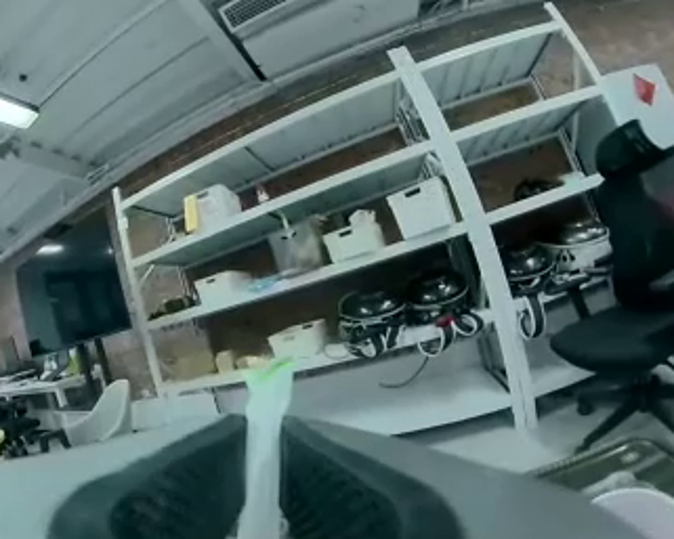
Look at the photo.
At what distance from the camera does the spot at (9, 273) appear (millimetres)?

2887 millimetres

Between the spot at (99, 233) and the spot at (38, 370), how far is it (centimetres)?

270.7 centimetres

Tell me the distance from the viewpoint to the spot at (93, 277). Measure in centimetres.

145.2 centimetres

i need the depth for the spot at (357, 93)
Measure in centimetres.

155.6 centimetres

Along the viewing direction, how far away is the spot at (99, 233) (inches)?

56.7 inches

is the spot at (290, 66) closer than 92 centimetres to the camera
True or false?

false

